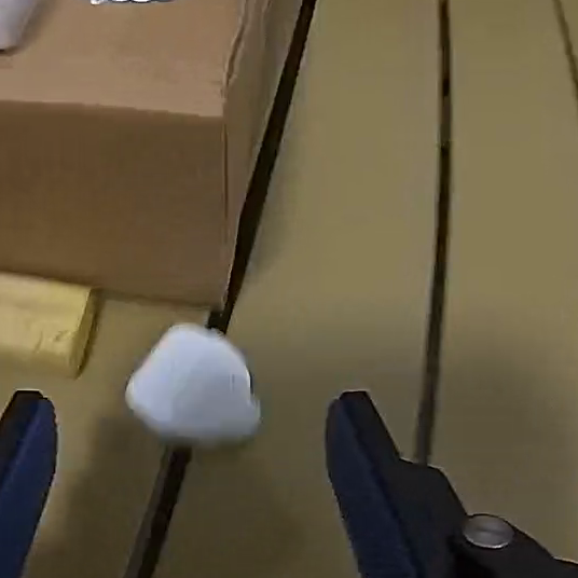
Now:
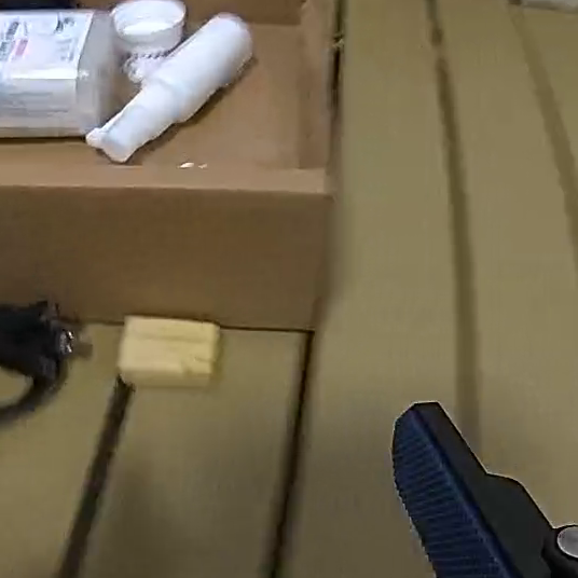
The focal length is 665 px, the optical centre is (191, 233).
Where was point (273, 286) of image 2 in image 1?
[157, 246]
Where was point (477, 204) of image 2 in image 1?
[468, 161]
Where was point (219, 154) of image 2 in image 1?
[145, 75]
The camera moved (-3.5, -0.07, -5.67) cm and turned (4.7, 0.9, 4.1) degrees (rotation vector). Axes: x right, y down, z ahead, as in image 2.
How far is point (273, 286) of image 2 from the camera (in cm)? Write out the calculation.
Match in image 1: (157, 246)
Lens distortion: small
Without the rotation = (157, 246) rotated by (-4.7, -0.9, -4.1) degrees = (149, 304)
Shift in x = 149 - 273 = -124 px
Pixels from centre = 149 - 191 = -42 px
Depth = (focal length * move right - pixels from centre * move ahead) / shift = (665 * (-3.5) - (-42) * (-5.67)) / (-124) = (-2327.5 - 238.14) / (-124) = -2565.64 / (-124) = 20.7 cm
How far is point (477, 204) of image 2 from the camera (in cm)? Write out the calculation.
Match in image 1: (468, 161)
Lens distortion: too large to triangulate
Depth by eye ~ 26.4 cm
